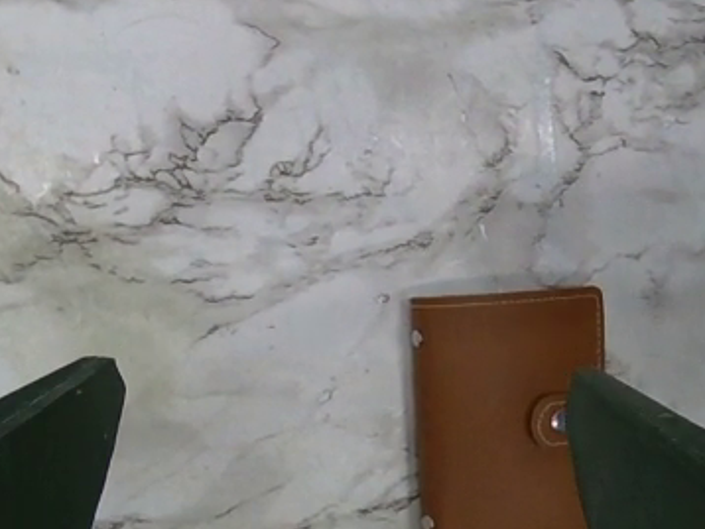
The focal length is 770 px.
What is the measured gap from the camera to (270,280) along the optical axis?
291 mm

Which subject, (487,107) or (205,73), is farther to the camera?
(487,107)

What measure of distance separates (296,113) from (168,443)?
132mm

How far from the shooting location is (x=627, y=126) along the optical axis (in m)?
0.334

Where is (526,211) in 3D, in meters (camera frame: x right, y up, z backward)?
(0.073, 0.022, -0.321)

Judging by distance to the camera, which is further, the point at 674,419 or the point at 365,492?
the point at 365,492

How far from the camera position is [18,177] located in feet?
0.880

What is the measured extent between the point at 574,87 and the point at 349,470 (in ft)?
0.606

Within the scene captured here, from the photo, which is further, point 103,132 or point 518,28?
point 518,28

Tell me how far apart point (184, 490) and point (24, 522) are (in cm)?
18.0

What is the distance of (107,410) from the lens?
14.4 cm

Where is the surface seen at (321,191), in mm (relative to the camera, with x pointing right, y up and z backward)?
(-12, 28, -297)

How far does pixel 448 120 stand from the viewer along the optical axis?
0.311 meters

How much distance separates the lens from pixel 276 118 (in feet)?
0.960

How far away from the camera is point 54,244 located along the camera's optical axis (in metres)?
0.271

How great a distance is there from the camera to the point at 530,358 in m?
0.300

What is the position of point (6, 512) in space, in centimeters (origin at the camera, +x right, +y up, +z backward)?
(-4.7, -3.4, -10.4)

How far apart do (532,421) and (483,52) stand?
15.0cm

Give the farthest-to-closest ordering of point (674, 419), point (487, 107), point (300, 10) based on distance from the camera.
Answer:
point (487, 107), point (300, 10), point (674, 419)

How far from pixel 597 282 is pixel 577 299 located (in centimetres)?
3.0

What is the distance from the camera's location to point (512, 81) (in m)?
0.319

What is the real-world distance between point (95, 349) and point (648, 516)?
8.53 inches

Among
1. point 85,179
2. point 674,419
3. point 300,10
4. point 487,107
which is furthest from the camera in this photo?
point 487,107
